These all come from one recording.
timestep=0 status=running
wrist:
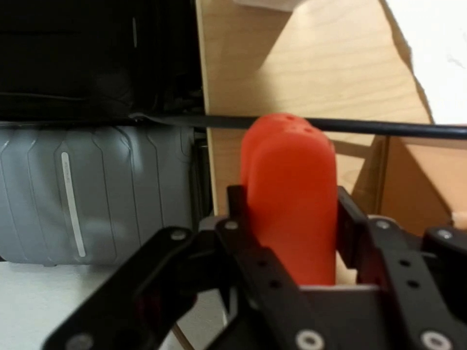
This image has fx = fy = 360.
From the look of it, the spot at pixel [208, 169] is 875 millimetres from the camera.
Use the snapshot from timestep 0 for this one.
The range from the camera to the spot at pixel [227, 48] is 177 millimetres.
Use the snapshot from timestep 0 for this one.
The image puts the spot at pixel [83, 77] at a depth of 712 millimetres.
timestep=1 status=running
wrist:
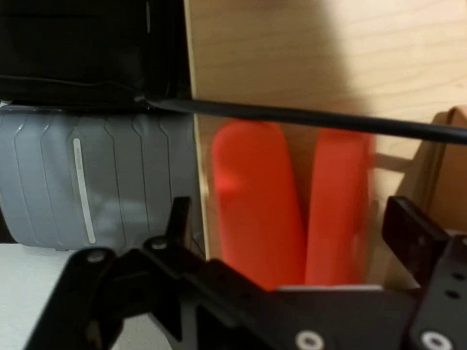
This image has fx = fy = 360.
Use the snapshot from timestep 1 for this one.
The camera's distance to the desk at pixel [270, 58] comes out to 158 millimetres.
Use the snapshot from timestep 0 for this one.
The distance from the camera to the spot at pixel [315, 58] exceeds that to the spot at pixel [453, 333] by 106 millimetres.
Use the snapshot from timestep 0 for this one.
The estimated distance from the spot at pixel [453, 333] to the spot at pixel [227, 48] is 148 millimetres.
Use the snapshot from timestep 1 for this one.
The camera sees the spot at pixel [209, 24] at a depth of 155 millimetres.
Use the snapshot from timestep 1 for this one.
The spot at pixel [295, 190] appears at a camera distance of 174 millimetres.
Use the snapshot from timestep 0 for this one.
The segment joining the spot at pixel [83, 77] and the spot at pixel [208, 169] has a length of 343 millimetres.
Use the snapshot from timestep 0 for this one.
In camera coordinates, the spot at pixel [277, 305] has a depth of 81 millimetres.
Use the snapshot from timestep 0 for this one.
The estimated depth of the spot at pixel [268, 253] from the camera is 102 millimetres.
